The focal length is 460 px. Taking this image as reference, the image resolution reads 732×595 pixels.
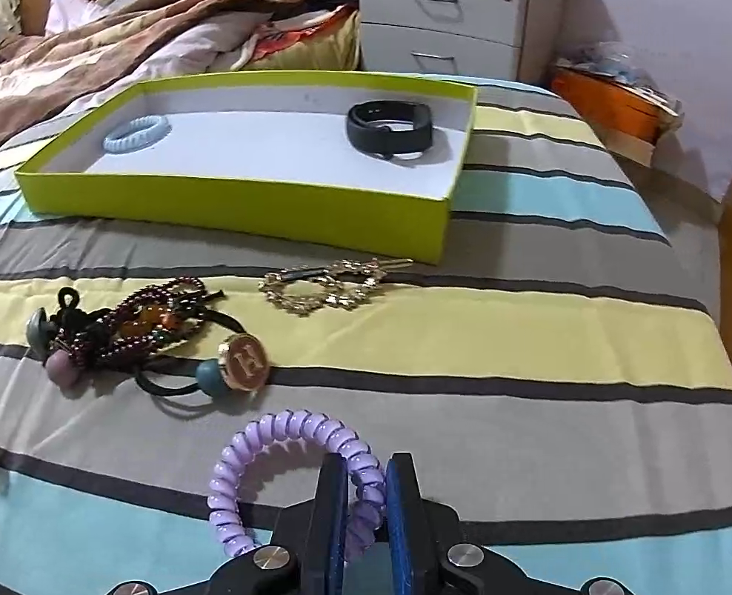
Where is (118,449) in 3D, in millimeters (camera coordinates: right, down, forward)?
(-87, 51, 137)

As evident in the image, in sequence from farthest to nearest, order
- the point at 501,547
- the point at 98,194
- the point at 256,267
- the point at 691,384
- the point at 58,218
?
the point at 58,218 > the point at 98,194 > the point at 256,267 > the point at 691,384 > the point at 501,547

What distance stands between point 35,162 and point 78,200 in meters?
0.072

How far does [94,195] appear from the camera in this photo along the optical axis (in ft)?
0.731

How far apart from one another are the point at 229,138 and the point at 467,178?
6.36 inches

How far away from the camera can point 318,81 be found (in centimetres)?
30.1

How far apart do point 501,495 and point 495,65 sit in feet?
3.156

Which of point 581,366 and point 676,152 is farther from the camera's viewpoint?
point 676,152

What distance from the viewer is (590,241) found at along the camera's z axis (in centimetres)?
21.1

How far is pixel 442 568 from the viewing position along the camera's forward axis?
6.9 centimetres

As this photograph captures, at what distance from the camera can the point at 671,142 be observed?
42.97 inches

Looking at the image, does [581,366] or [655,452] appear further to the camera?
[581,366]

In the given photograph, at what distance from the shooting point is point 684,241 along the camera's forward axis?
1038mm

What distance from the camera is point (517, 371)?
0.518 ft

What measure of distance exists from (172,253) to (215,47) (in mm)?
758

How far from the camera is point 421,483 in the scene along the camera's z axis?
13.0 cm

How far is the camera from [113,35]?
0.950 meters

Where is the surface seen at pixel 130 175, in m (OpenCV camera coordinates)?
(-0.118, -0.064, 0.204)

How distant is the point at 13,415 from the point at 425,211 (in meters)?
0.192

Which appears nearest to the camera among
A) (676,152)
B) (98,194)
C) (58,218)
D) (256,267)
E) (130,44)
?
(256,267)

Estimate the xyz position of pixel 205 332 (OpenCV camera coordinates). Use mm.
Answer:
(-64, 13, 173)

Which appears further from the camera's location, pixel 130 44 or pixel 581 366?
pixel 130 44

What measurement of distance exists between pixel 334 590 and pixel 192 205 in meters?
0.190
